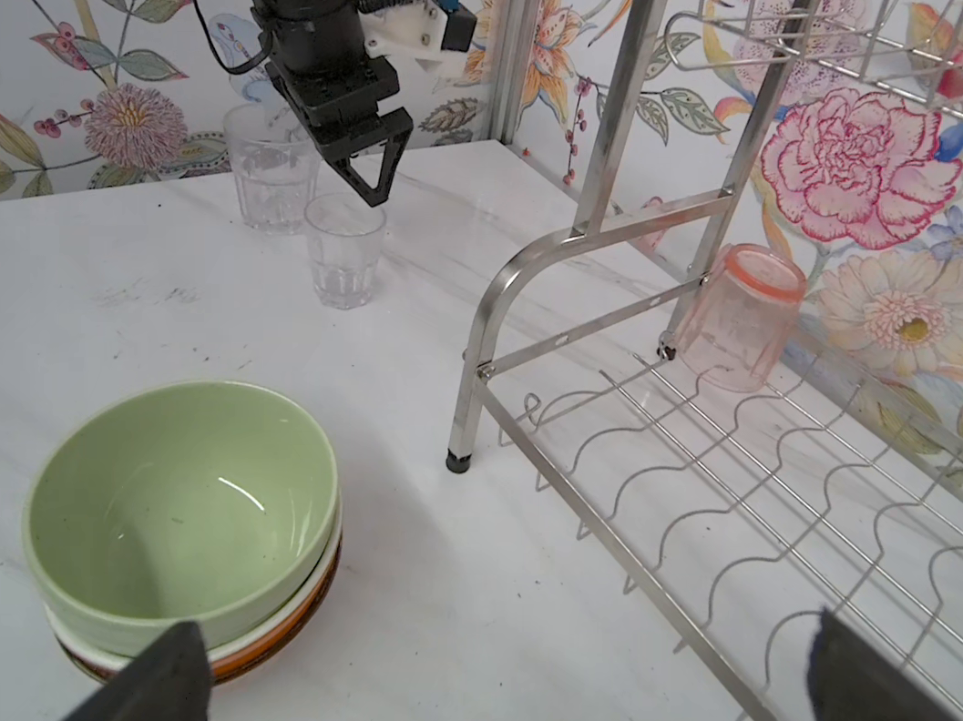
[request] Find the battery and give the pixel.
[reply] I can't spot any battery.
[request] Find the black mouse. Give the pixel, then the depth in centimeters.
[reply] There isn't a black mouse in this view.
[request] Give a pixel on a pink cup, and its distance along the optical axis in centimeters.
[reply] (741, 318), 41.4 cm
